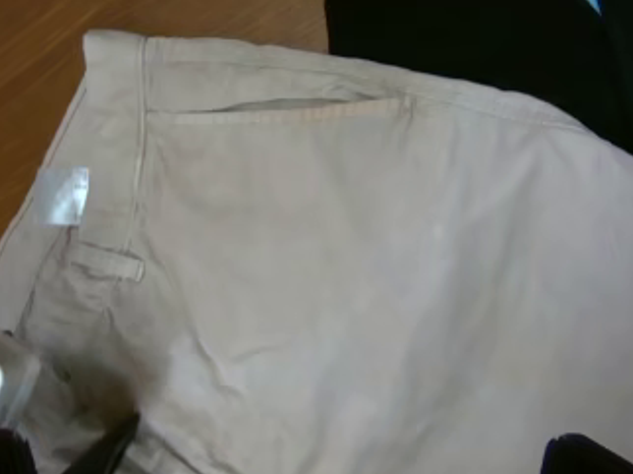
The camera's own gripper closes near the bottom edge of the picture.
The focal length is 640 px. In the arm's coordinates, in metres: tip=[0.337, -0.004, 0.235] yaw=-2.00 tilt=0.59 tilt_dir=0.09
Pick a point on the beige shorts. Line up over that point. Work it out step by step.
Beige shorts: pixel (384, 286)
Going straight down, the gripper lands at: (436, 335)
Gap right in the picture ≈ -0.027 m
Gap up in the picture ≈ 0.025 m
Picture right, in the arm's axes = (cos(yaw), sin(yaw)) = (cos(-2.00), sin(-2.00)) = (-0.416, -0.909)
Picture up, in the arm's axes = (-sin(yaw), cos(yaw)) = (0.909, -0.416)
Move = gap right × picture right + gap up × picture up = -0.027 × (-0.416, -0.909) + 0.025 × (0.909, -0.416) = (0.034, 0.014) m
New position = tip + move = (0.337, -0.004) + (0.034, 0.014) = (0.371, 0.010) m
Length of the move = √(0.034² + 0.014²) = 0.037 m
Lined up before moving (within 0.02 m)? 0.037 ≥ 0.02, so no
